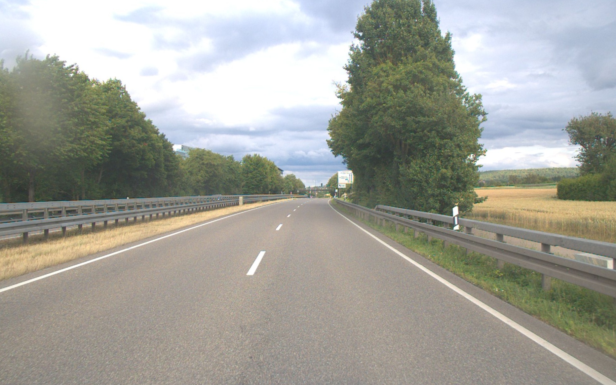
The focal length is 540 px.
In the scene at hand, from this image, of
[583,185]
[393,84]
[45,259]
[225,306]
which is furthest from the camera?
[583,185]

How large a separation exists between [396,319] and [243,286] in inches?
117

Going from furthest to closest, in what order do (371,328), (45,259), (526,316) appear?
(45,259)
(526,316)
(371,328)

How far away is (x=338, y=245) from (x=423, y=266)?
4582mm

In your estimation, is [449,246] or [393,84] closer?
[449,246]

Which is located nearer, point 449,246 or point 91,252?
point 91,252

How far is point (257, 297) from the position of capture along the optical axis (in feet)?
25.7

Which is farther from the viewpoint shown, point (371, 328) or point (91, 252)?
point (91, 252)

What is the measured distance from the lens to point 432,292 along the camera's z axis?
331 inches

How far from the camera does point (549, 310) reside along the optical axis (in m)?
7.00

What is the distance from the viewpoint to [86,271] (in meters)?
10.2

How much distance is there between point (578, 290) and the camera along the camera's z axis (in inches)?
315

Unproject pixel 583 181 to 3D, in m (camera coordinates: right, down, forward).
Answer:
(32.12, -1.21, 63.30)

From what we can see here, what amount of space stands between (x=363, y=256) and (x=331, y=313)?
622cm

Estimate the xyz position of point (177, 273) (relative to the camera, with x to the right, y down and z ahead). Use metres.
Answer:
(-2.43, 1.43, 10.12)

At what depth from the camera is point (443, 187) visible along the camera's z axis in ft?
82.2

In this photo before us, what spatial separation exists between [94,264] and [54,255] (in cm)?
205

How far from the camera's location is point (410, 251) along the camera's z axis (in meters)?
14.3

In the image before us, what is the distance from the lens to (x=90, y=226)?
23298 mm

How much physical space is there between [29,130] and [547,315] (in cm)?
3827

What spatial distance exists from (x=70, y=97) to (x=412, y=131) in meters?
27.8

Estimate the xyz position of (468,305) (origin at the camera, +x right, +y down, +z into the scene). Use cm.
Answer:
(220, 147, 745)

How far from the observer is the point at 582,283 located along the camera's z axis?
22.8ft
